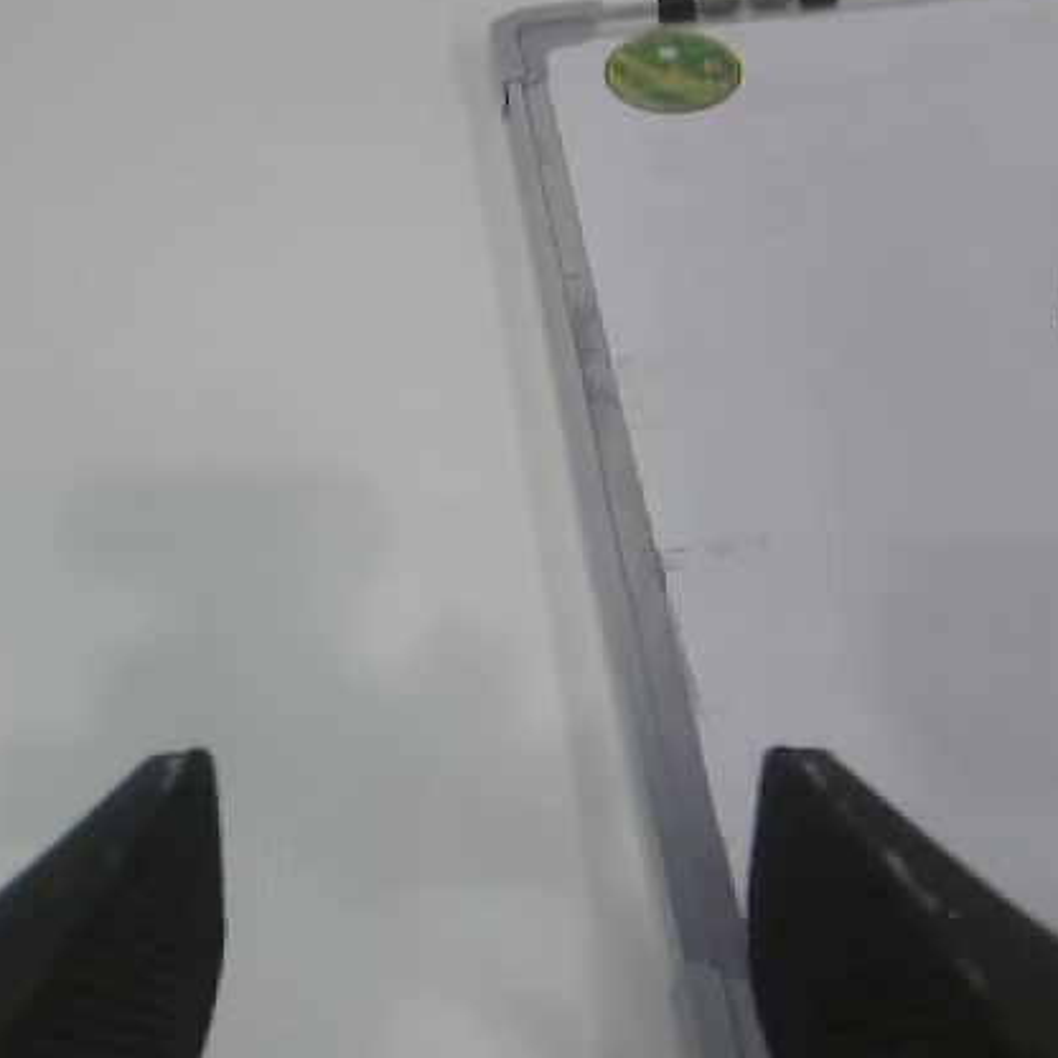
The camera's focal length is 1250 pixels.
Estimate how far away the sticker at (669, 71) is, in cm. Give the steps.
Actual size ≈ 5.3 cm
Edges: (606, 71), (741, 71)
Size in the image = 741 - 606 = 135 px
Distance = focal length × actual size / size in the image = 1250 × 5.3 / 135 = 49.1 cm
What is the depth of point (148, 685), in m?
0.352
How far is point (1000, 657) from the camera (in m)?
0.339
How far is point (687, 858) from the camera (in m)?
0.310
